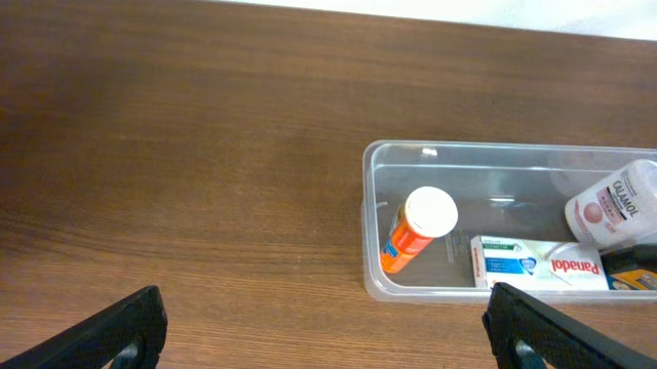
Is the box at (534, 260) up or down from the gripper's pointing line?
For pointing at the box at (534, 260), the required vertical shift in the end effector's frame is down.
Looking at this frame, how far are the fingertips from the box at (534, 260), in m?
Close to 0.308 m.
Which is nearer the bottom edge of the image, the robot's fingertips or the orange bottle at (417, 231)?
The robot's fingertips are closer to the bottom edge than the orange bottle at (417, 231).
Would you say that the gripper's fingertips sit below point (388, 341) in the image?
Nope.
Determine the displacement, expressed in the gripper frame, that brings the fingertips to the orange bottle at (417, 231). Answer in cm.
The gripper should go 5.7 cm right, 5.1 cm down and 11.3 cm forward.
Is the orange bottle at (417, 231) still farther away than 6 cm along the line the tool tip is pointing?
Yep
